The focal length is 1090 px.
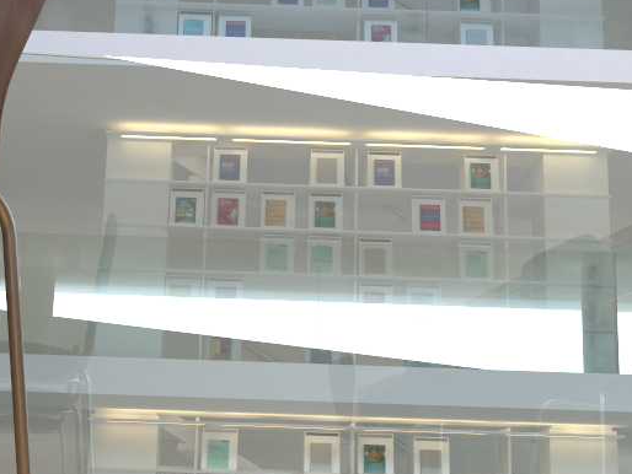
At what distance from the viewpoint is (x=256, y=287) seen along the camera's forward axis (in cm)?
162

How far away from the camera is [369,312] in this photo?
1634 millimetres

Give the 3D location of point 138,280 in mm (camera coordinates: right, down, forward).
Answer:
(-262, 64, 1592)

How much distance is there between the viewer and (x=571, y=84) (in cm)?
705

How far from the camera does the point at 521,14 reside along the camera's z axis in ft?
23.6

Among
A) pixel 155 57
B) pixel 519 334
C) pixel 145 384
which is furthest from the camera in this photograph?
pixel 155 57

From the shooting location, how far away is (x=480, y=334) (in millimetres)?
1652

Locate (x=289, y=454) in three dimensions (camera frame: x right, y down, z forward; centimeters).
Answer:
(-4, 32, 157)

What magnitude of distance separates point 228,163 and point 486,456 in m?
0.58

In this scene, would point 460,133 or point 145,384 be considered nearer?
point 145,384

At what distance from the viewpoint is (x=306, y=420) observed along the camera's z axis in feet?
5.19

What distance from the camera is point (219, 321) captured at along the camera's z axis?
160 centimetres

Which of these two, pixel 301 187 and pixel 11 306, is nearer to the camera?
pixel 11 306

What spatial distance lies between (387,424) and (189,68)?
619 millimetres

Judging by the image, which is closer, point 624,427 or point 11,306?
point 11,306

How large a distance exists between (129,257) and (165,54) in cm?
543

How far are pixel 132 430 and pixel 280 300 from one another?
0.29 m

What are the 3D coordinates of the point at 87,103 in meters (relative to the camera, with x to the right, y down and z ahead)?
(-0.35, -0.20, 1.64)

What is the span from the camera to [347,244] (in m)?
1.65

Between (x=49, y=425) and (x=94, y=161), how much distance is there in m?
0.40

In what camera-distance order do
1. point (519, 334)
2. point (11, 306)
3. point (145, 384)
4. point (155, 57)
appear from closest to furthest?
point (11, 306)
point (145, 384)
point (519, 334)
point (155, 57)

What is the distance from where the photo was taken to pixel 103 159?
1.63 m

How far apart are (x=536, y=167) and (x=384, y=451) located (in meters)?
0.51
